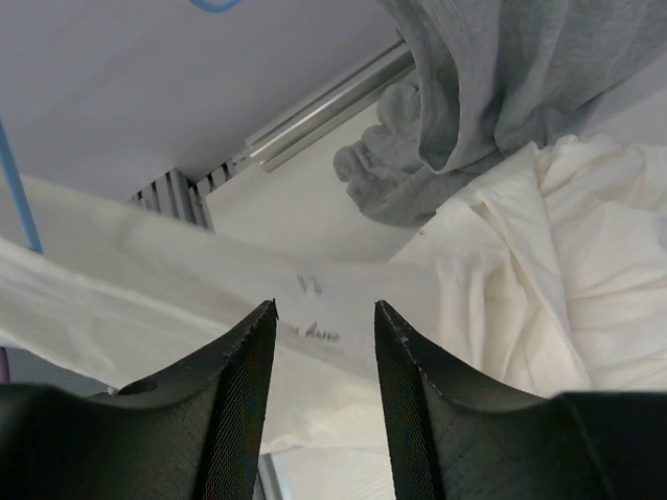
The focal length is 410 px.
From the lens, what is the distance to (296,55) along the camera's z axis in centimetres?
57.6

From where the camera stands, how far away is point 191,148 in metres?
0.637

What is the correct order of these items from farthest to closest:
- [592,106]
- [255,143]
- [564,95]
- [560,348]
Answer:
[255,143]
[592,106]
[564,95]
[560,348]

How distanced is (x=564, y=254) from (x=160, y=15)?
0.502 meters

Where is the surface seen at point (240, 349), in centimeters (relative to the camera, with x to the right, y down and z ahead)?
(-2.2, 2.4, 9.9)

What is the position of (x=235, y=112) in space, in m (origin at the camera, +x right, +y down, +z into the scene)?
(-0.146, -0.206, 0.612)

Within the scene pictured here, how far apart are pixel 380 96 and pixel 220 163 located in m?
0.292

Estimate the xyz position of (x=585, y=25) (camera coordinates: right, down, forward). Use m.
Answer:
(0.181, -0.161, 0.292)

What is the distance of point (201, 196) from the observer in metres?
0.632

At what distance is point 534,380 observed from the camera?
12.05 inches

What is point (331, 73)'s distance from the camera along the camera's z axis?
61.6 cm

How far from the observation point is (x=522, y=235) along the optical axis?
1.049 feet

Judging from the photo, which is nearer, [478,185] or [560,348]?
[560,348]

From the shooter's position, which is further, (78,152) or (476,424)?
(78,152)

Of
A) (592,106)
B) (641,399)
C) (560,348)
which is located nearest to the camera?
(641,399)

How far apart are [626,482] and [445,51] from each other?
29.1 cm

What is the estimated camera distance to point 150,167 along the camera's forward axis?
25.22 inches

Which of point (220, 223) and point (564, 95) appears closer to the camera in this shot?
point (564, 95)

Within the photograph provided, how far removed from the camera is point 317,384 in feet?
1.174

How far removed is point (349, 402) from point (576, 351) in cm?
18.2

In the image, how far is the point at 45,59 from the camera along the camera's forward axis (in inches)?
18.67

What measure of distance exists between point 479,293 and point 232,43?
443 millimetres

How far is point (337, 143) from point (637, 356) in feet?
1.274
